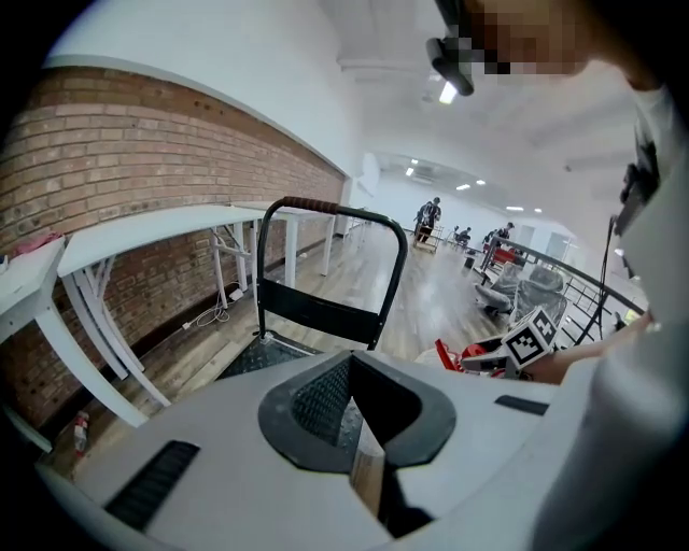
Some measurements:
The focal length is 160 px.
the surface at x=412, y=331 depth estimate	1237 mm
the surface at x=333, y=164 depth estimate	2206 mm
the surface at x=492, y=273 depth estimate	2928 mm
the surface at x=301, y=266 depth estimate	1997 mm
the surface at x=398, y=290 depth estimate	1886 mm
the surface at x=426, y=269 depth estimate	2794 mm
